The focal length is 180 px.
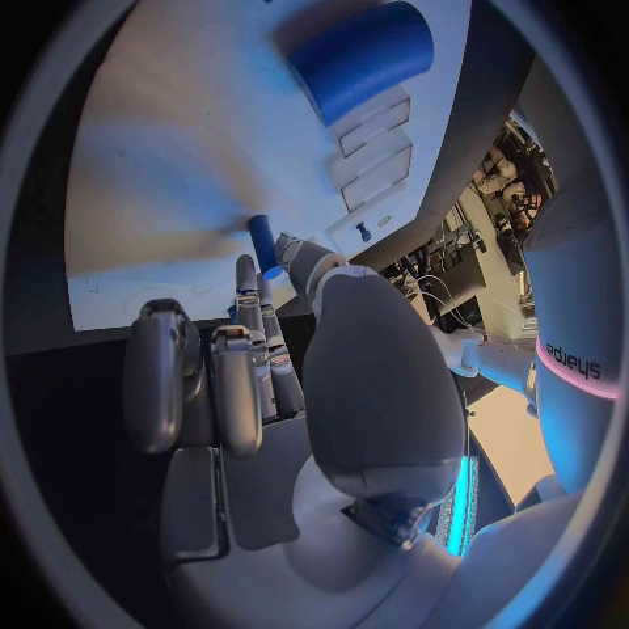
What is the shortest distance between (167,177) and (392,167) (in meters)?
0.161

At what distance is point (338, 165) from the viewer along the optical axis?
114mm

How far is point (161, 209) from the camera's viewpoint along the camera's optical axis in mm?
79

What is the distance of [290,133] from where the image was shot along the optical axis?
8.4cm

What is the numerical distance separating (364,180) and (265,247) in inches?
3.61

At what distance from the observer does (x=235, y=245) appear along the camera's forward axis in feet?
0.500

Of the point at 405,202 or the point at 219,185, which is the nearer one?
the point at 219,185

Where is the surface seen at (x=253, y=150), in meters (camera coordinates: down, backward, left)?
(-0.077, -0.084, 0.033)

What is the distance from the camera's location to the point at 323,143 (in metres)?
0.100

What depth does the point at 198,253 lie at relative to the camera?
134 millimetres

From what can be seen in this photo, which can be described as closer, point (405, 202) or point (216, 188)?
point (216, 188)

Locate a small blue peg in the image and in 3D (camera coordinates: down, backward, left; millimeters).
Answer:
(264, 239), at (-43, -119, 33)

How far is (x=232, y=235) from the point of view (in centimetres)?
13.9

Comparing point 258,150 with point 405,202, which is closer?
point 258,150

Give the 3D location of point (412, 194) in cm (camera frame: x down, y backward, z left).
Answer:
(-14.0, -21.0, -15.0)

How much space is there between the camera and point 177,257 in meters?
0.122

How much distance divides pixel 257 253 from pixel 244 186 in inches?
1.55

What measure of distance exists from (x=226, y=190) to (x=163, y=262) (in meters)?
0.078
